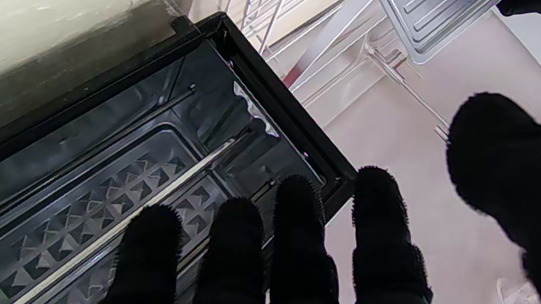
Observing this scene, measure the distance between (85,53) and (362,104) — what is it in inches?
20.38

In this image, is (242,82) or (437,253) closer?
(242,82)

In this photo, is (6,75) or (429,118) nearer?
(6,75)

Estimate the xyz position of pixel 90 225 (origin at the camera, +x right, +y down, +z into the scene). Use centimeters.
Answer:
(-15.9, 6.5, 40.1)

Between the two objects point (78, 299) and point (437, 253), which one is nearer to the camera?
point (78, 299)

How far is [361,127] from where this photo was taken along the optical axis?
697 mm

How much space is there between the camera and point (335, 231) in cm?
63.7

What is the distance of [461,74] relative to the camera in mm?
795

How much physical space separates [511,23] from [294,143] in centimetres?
82.0

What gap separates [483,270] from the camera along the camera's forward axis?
65.9 cm

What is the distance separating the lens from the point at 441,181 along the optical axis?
0.699m

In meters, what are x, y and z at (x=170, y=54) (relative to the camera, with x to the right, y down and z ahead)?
(-0.067, -0.067, 0.284)

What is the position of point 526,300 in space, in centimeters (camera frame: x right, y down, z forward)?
(42.9, 25.0, 66.0)

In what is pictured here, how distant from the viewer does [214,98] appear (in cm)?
35.6

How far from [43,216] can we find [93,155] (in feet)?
0.208

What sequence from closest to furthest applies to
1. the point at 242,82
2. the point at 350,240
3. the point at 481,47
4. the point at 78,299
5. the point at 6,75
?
the point at 6,75, the point at 242,82, the point at 78,299, the point at 350,240, the point at 481,47

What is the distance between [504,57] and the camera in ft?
2.753

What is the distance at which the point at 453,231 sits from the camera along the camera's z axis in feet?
2.208

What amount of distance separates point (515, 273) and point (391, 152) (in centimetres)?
29.4

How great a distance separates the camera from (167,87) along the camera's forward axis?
37.3cm

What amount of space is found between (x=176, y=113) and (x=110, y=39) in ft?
0.464

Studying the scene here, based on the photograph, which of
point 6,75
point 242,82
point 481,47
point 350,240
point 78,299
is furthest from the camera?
point 481,47

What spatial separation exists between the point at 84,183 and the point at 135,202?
0.047 m
